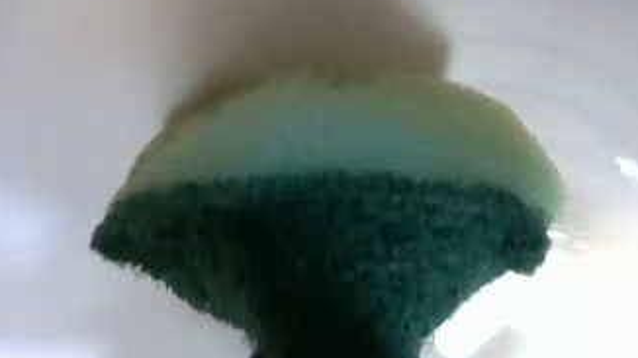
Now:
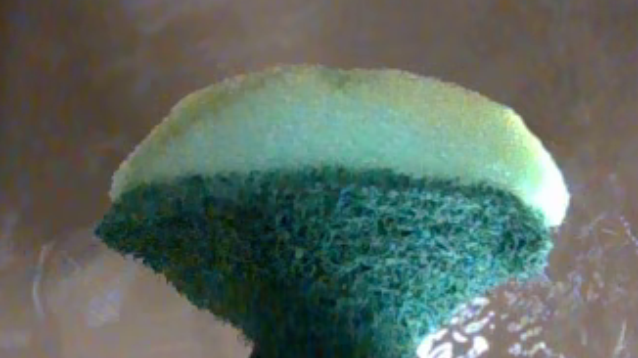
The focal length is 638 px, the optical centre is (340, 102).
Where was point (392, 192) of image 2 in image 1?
moved
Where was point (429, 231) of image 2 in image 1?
moved
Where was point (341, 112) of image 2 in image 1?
moved
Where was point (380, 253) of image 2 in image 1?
moved
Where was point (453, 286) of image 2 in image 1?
moved
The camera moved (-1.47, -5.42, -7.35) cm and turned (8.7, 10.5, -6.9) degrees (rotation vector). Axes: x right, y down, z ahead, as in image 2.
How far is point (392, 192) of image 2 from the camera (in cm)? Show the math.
In image 1: it moved, so can't triangulate
Depth by eye ≈ 6.9 cm
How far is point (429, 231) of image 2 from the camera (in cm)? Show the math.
In image 1: it moved, so can't triangulate
Depth by eye ≈ 7.2 cm
